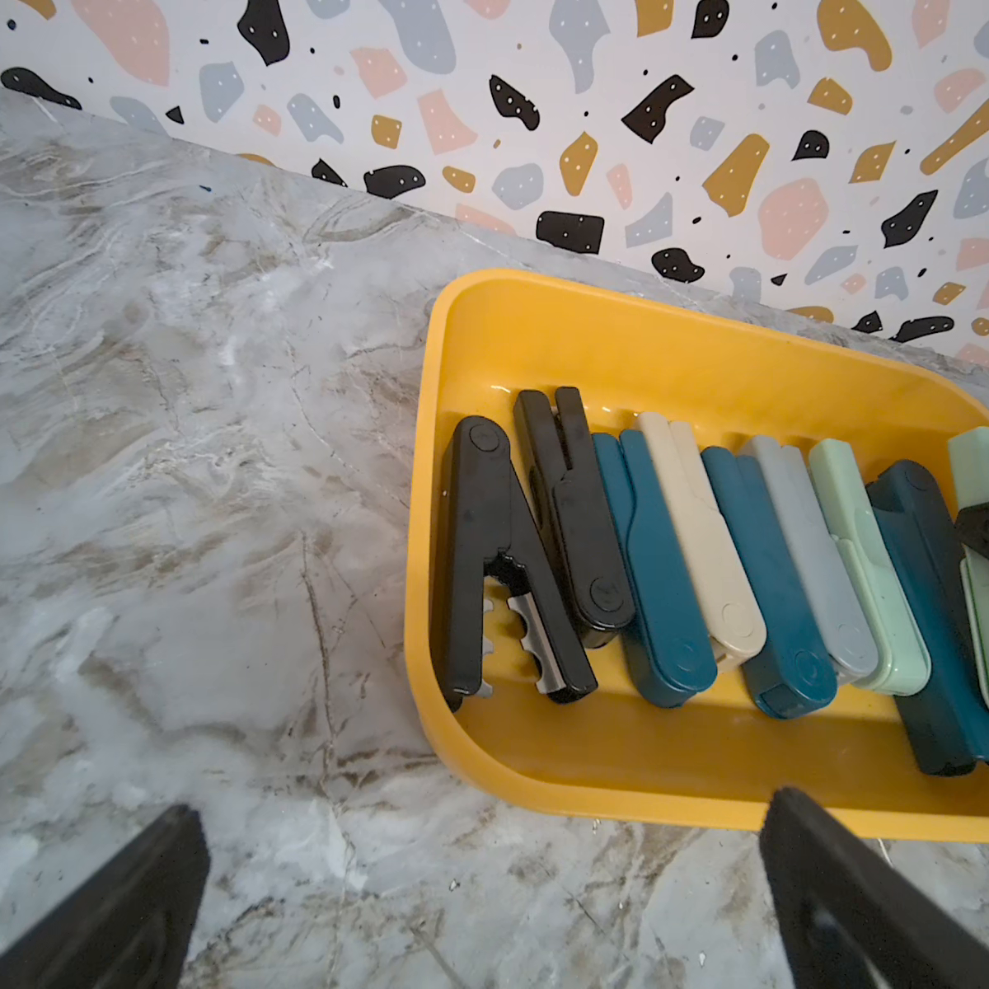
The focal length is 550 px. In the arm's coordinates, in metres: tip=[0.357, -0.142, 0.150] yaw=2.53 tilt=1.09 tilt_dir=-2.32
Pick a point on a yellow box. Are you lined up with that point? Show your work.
Yellow box: at (601, 756)
Going straight down, the gripper lands at: (380, 882)
Gap right in the image ≈ 0.090 m
Gap up in the image ≈ 0.044 m
Image right, in the arm's axes = (cos(yaw), sin(yaw)) = (cos(2.53), sin(2.53)) = (-0.819, 0.574)
Image up, in the arm's axes = (-sin(yaw), cos(yaw)) = (-0.574, -0.819)
Move = gap right × image right + gap up × image up = 0.090 × (-0.819, 0.574) + 0.044 × (-0.574, -0.819) = (-0.099, 0.016) m
Target = tip + move = (0.357, -0.142) + (-0.099, 0.016) = (0.258, -0.126) m
Length of the move = √((-0.099)² + 0.016²) = 0.100 m
Lined up (within 0.02 m)? 0.100 ≥ 0.02, so no
